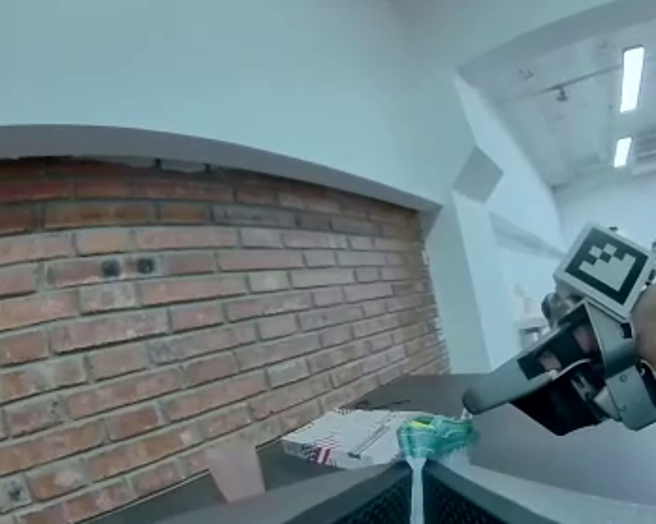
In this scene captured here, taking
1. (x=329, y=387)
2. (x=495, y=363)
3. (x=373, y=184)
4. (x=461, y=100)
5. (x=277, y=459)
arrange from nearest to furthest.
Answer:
1. (x=277, y=459)
2. (x=329, y=387)
3. (x=373, y=184)
4. (x=495, y=363)
5. (x=461, y=100)

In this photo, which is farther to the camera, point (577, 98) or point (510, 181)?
point (577, 98)

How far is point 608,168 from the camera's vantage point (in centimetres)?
321.3

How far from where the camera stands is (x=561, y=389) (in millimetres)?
172

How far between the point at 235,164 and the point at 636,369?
0.818 m

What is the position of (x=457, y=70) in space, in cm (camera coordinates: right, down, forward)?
(58.0, -101.1, 126.7)

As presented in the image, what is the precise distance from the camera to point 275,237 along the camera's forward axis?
2.690 ft

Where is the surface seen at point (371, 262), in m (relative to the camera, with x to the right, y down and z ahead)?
(0.152, -0.002, 1.027)

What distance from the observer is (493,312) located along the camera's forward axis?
3.703ft

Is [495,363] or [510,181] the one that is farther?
[510,181]

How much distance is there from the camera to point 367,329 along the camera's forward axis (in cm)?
92.2

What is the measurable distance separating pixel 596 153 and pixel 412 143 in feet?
14.452

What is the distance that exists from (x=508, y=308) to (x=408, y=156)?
2.924 feet

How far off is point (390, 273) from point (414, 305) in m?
0.178

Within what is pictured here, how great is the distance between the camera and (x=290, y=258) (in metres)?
0.830

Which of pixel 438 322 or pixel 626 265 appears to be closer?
pixel 626 265

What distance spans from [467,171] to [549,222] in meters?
3.004

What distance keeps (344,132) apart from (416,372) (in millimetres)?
887

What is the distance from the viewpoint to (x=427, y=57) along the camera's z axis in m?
1.278

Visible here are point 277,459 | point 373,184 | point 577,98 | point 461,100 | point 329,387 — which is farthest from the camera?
point 577,98

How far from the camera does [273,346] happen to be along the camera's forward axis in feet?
2.353

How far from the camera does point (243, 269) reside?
0.736m

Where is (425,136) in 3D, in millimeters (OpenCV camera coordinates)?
(418, -599, 1255)
